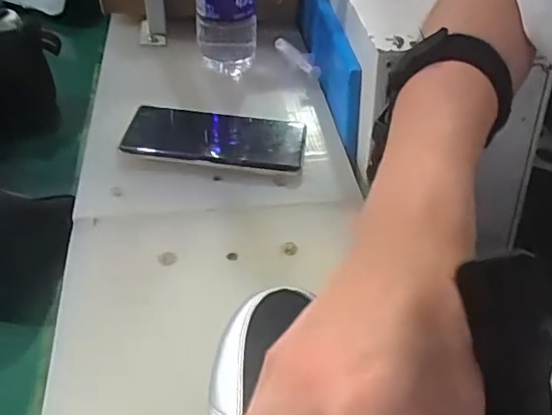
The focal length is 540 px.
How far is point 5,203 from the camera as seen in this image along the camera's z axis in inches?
16.61

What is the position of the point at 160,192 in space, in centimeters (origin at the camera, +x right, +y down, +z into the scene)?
(-9.9, -1.3, 46.3)

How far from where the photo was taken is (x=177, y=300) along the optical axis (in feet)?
1.237

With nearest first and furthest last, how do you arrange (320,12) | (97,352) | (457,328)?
(457,328) < (97,352) < (320,12)

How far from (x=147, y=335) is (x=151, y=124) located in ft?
0.725

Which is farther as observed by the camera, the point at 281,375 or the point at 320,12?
the point at 320,12

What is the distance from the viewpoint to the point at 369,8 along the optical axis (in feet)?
1.736

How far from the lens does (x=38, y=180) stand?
536mm

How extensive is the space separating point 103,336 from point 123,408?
5.6cm

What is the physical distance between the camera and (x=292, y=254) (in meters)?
0.412

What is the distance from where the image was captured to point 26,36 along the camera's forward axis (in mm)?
550

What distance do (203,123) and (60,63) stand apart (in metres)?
0.376

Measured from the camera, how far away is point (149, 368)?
0.338 meters

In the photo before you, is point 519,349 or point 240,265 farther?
point 519,349

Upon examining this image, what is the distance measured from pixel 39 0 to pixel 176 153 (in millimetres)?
461

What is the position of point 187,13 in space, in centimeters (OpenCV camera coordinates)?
(-11.5, -25.0, 70.3)

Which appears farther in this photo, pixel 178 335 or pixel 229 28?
pixel 229 28

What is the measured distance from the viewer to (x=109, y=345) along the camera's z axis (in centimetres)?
34.9

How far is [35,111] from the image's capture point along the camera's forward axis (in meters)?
0.574

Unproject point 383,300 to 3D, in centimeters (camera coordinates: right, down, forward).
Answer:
(3.9, 3.4, 19.8)

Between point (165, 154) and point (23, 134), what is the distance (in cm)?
19.4

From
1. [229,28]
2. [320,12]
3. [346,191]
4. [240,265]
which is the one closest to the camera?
[240,265]

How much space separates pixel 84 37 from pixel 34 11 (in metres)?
0.080
